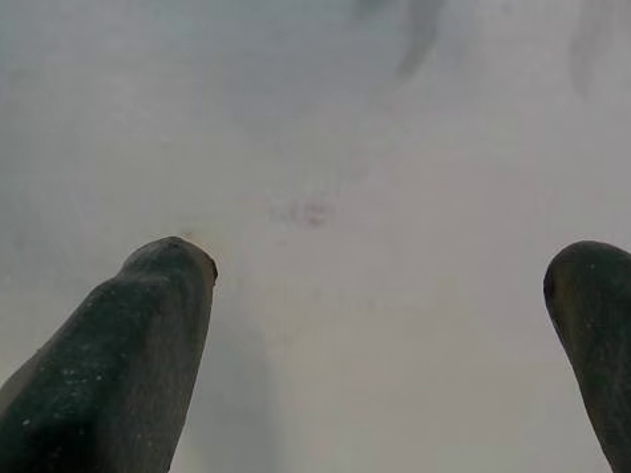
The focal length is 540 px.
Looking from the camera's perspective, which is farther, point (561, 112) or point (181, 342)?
point (561, 112)

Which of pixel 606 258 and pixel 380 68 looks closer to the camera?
pixel 606 258

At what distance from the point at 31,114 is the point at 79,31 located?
6.1 cm

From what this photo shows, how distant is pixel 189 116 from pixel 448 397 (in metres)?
0.251

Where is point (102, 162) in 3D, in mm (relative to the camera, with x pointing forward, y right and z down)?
(304, -117, -41)

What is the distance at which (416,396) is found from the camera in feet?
1.223

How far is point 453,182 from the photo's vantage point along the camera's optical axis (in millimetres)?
269

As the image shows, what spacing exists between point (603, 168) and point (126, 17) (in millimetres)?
236

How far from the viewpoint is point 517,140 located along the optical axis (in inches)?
9.80

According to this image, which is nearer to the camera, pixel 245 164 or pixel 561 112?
pixel 561 112

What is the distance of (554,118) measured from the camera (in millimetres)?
240

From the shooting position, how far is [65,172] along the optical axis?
0.312 metres

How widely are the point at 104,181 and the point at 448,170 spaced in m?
0.193

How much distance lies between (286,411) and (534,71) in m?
0.299

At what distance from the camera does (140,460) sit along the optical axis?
0.068m

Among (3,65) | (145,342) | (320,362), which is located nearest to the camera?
(145,342)

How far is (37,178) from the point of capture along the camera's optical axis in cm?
31.9

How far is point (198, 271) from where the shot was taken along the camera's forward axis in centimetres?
9.1

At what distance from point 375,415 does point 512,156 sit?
0.228 m

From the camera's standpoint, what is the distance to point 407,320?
333 millimetres

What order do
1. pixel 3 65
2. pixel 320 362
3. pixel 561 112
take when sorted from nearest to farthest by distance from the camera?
pixel 561 112 < pixel 3 65 < pixel 320 362

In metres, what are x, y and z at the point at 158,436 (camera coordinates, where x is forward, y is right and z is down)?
(0.074, -0.021, 0.027)

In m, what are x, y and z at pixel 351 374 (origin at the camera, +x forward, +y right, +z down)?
(0.372, 0.026, 0.097)
